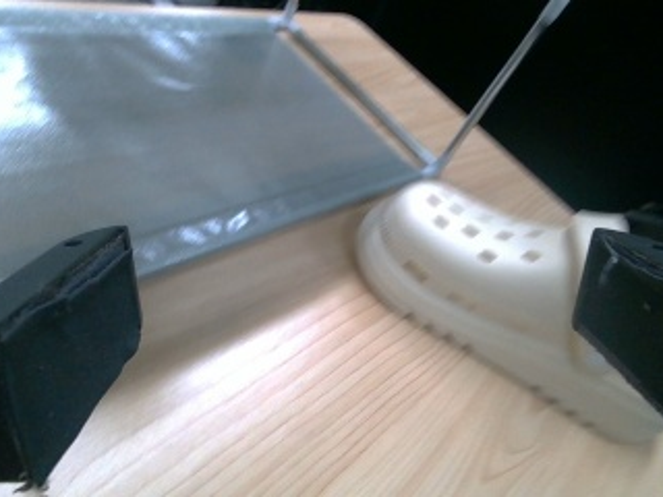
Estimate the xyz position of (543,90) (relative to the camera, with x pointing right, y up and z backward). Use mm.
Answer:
(351, 262, -742)

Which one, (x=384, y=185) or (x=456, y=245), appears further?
(x=384, y=185)

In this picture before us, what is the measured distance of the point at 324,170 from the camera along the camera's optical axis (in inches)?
15.08

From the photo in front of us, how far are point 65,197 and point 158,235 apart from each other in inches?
2.27

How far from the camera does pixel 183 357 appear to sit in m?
0.24

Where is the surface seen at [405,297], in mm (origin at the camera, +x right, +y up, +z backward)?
(51, -34, -310)

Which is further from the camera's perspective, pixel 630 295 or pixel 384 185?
pixel 384 185

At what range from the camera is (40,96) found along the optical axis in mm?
307

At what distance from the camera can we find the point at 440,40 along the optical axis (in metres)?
0.85

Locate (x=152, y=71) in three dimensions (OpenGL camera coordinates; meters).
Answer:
(-0.150, 0.148, -0.374)

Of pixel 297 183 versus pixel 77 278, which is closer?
pixel 77 278

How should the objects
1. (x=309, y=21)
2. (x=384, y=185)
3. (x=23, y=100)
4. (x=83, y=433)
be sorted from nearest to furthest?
1. (x=83, y=433)
2. (x=23, y=100)
3. (x=384, y=185)
4. (x=309, y=21)

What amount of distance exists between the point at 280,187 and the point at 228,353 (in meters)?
0.14

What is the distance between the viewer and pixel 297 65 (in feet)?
1.58

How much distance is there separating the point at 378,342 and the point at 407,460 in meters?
0.07

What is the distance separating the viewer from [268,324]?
10.63 inches

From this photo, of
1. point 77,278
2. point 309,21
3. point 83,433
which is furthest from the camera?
point 309,21

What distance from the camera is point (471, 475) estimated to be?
0.854 ft

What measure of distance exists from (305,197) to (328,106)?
0.15 metres

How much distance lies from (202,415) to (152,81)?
0.27m

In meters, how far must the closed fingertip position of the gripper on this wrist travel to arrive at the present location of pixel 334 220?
0.24

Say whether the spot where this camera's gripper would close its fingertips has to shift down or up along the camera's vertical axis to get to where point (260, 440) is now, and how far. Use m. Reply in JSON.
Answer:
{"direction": "down", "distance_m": 0.095}

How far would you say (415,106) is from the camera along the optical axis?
0.54m

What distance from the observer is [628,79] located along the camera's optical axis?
26.05 inches

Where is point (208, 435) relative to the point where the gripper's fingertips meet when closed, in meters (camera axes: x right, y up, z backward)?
(-0.069, -0.089, -0.106)

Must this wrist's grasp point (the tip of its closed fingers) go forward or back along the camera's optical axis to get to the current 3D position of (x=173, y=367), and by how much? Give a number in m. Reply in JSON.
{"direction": "forward", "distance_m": 0.120}

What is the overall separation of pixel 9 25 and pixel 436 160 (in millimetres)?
377
